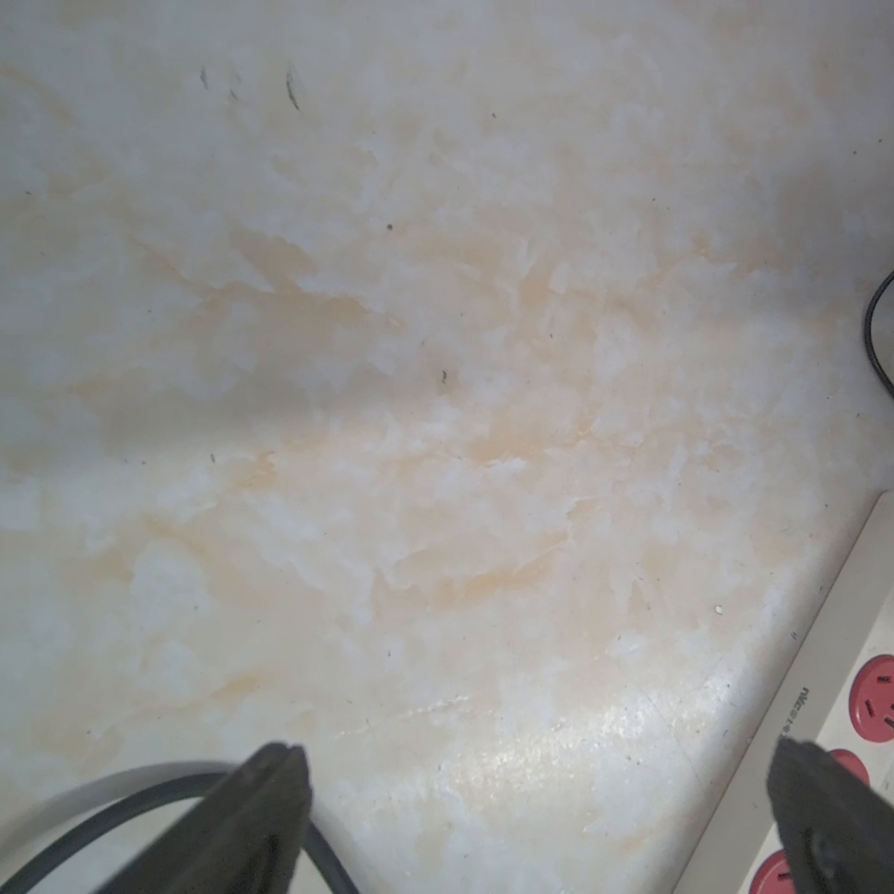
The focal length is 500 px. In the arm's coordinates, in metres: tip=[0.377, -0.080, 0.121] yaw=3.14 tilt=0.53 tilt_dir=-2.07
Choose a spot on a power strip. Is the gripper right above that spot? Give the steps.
Power strip: at (820, 664)
Where the gripper would land: (448, 602)
Error right in the image ≈ 0.170 m
Error up in the image ≈ -0.037 m
Image right, in the arm's axes = (cos(yaw), sin(yaw)) = (cos(3.14), sin(3.14)) = (-1.000, 0.002)
Image up, in the arm's axes = (-sin(yaw), cos(yaw)) = (-0.002, -1.000)
Move = error right · image right + error up · image up = 0.170 · (-1.000, 0.002) + (-0.037) · (-0.002, -1.000) = (-0.170, 0.037) m
New position = tip + move = (0.377, -0.080) + (-0.170, 0.037) = (0.207, -0.043) m
Length of the move = √((-0.170)² + 0.037²) = 0.174 m
Lined up (within 0.02 m)? 0.174 ≥ 0.02, so no
